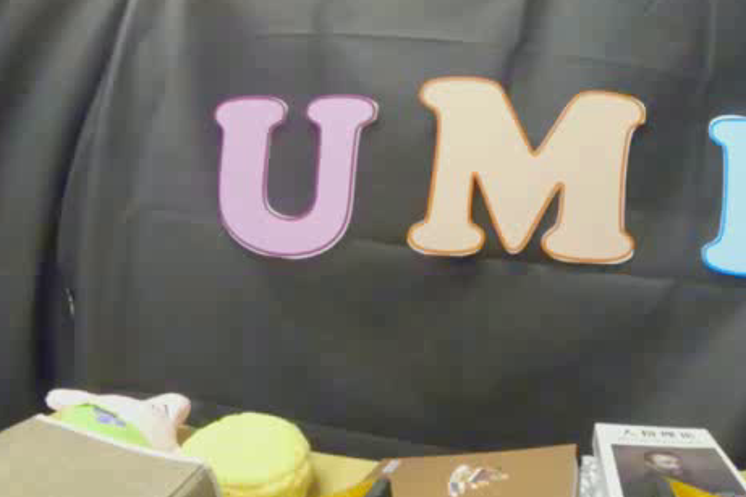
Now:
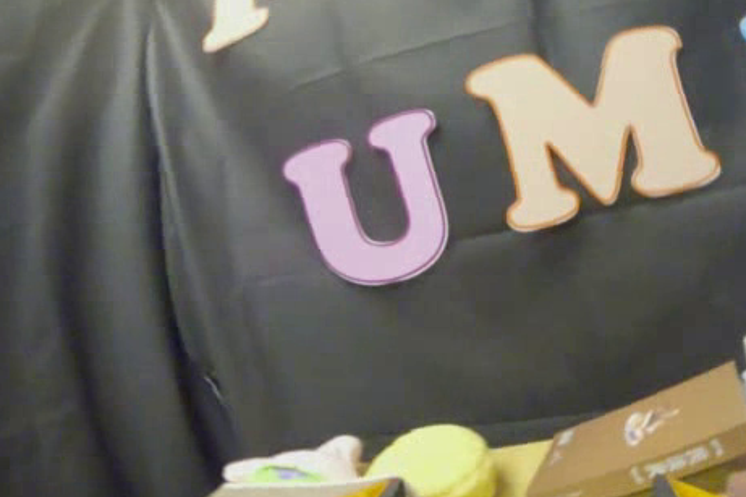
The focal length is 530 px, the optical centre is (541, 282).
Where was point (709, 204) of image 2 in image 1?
[607, 285]
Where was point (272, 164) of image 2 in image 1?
[209, 101]
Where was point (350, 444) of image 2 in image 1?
[179, 404]
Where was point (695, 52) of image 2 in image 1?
[654, 133]
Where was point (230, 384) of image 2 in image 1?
[86, 304]
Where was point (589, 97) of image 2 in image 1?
[534, 143]
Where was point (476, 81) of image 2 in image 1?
[432, 90]
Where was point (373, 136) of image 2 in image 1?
[312, 109]
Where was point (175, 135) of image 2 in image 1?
[135, 40]
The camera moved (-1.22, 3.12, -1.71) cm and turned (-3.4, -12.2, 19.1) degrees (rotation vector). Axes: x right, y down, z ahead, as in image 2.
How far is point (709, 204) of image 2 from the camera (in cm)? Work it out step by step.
In image 1: (607, 285)
Lens distortion: too large to triangulate
Depth ≈ 83.7 cm
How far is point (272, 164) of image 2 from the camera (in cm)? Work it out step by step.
In image 1: (209, 101)
Lens distortion: too large to triangulate
Depth ≈ 88.8 cm
